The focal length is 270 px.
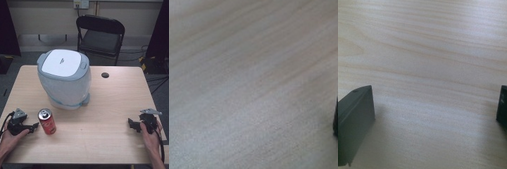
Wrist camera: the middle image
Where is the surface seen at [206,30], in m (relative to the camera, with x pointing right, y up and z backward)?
(-0.022, 0.025, -0.123)

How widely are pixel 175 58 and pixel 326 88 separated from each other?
6.4cm

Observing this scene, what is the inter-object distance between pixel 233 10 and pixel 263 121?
5.7cm

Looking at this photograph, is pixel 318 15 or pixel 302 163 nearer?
pixel 302 163

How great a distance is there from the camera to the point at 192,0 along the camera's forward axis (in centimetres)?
13.1

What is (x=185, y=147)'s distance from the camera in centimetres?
9.8

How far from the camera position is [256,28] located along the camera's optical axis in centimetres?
12.8

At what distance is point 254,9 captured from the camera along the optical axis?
0.134m

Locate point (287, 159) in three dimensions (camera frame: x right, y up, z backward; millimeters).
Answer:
(12, -27, -102)

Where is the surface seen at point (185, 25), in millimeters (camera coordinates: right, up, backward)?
(-32, 28, -123)

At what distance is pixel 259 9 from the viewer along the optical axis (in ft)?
0.439

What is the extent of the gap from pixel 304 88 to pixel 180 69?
5.2 cm

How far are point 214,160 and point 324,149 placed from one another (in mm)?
41

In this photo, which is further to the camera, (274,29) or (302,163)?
(274,29)

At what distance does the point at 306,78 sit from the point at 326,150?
0.099 feet

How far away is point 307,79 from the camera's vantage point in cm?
11.9

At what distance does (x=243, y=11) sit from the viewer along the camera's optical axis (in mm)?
132

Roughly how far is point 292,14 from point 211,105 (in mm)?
62

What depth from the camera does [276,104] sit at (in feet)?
0.366

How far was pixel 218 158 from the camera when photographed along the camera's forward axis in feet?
0.323

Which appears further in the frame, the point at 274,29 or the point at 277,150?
the point at 274,29
